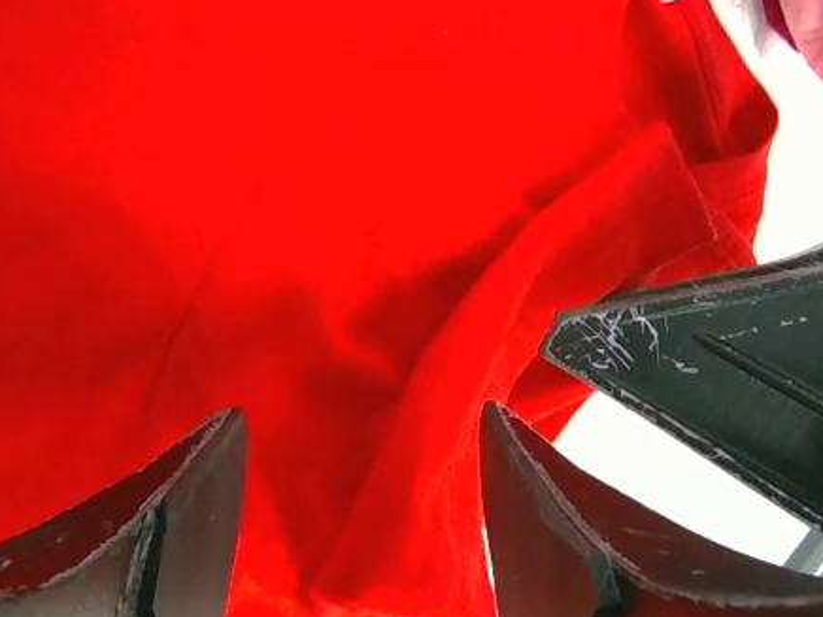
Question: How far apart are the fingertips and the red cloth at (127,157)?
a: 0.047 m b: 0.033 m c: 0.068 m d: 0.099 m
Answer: c

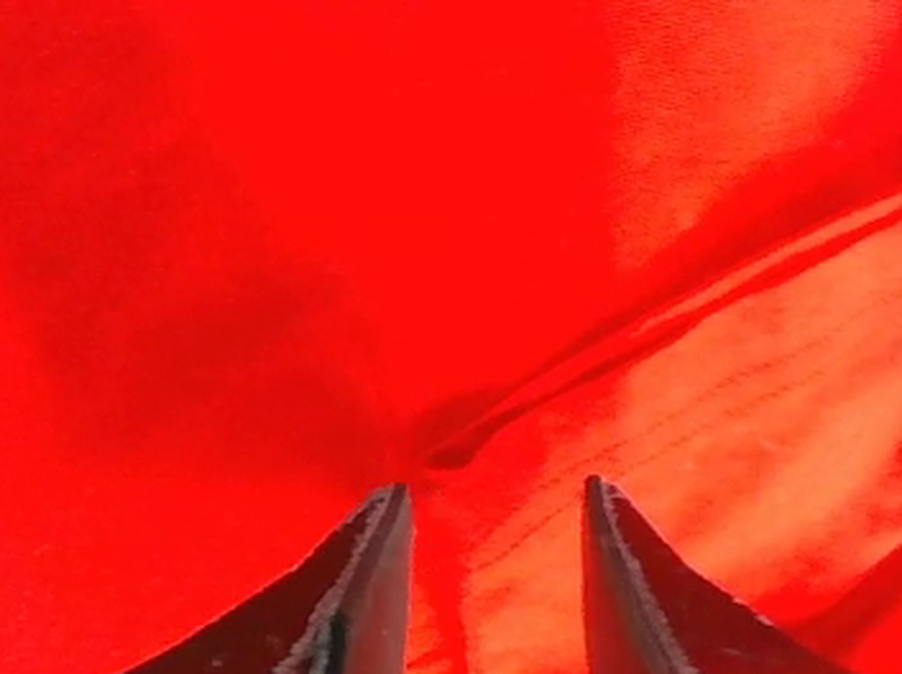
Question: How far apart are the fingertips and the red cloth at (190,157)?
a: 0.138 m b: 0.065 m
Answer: b

